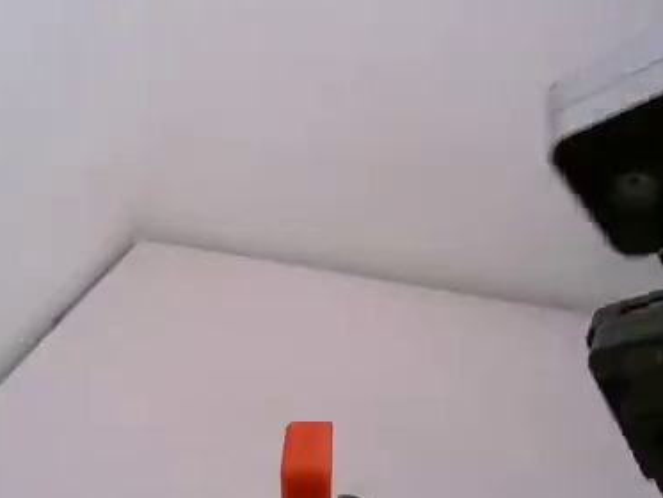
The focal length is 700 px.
Input: Please tell me the depth of the surface at 294,230 as seen from the camera.
Output: 0.961 meters
Input: Please tell me the depth of the surface at 214,413 as seen from the camera.
Output: 0.630 meters
Input: Please tell me the depth of the surface at 70,233 as seen from the camera.
Output: 0.763 meters
Input: Please tell me the depth of the surface at 495,34 as seen from the camera.
Output: 0.844 meters
Input: Please tell me the depth of the surface at 427,127 as seen from the camera.
Output: 0.891 meters
Input: Please tell me the depth of the surface at 386,294 as seen from the camera.
Output: 0.935 meters
Input: How far are the surface at 119,128 and the surface at 427,127 from each other?
Output: 0.387 meters
